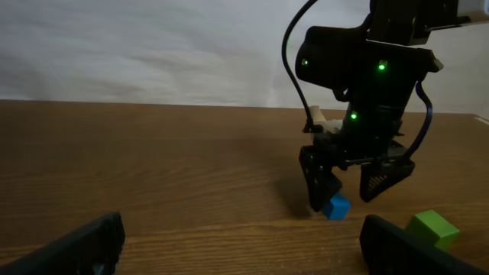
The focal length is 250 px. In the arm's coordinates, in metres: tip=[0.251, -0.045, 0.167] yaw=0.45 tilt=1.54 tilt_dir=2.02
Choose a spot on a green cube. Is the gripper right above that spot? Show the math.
Green cube: pixel (432, 228)
Where the gripper would land: below the picture
Gap right in the picture ≈ 0.217 m
Gap up in the picture ≈ 0.123 m
Picture right, in the arm's axes = (cos(yaw), sin(yaw)) = (cos(0.45), sin(0.45)) = (0.900, 0.435)
Picture up, in the arm's axes = (-sin(yaw), cos(yaw)) = (-0.435, 0.900)
Move = gap right × picture right + gap up × picture up = 0.217 × (0.900, 0.435) + 0.123 × (-0.435, 0.900) = (0.142, 0.205) m
Goal = tip + move = (0.251, -0.045) + (0.142, 0.205) = (0.393, 0.160) m
Distance to move = √(0.142² + 0.205²) = 0.249 m
Lined up (within 0.02 m)? 0.249 ≥ 0.02, so no
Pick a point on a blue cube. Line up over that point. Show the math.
Blue cube: pixel (335, 206)
Where the gripper would land: below the picture
Gap right in the picture ≈ 0.149 m
Gap up in the picture ≈ 0.193 m
Picture right, in the arm's axes = (cos(yaw), sin(yaw)) = (cos(0.45), sin(0.45)) = (0.900, 0.435)
Picture up, in the arm's axes = (-sin(yaw), cos(yaw)) = (-0.435, 0.900)
Move = gap right × picture right + gap up × picture up = 0.149 × (0.900, 0.435) + 0.193 × (-0.435, 0.900) = (0.050, 0.239) m
Goal = tip + move = (0.251, -0.045) + (0.050, 0.239) = (0.301, 0.194) m
Distance to move = √(0.050² + 0.239²) = 0.244 m
Already lined up (within 0.02 m)? 0.244 ≥ 0.02, so no
